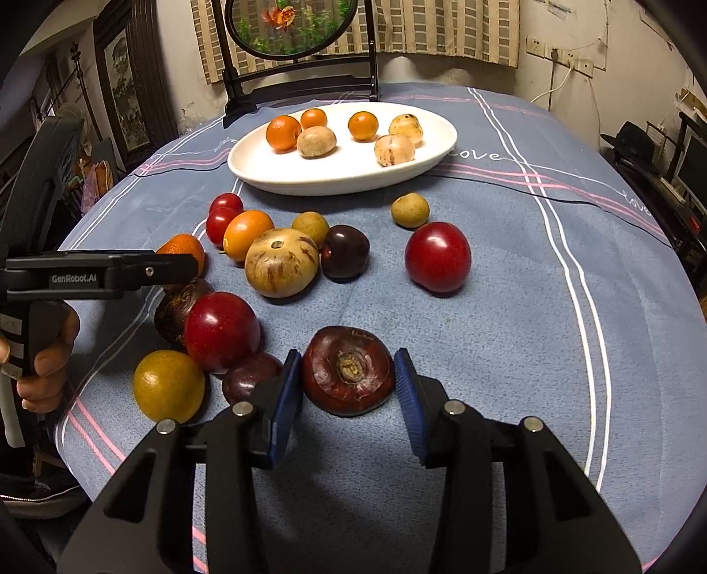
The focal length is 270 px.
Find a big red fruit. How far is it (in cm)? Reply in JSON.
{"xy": [438, 252], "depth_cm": 13.4}
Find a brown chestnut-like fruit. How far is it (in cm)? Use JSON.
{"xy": [347, 365], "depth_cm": 11.0}
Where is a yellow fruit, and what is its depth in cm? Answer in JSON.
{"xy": [168, 381], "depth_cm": 9.8}
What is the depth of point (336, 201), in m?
0.222
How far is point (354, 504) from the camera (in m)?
0.085
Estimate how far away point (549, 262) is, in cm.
15.5
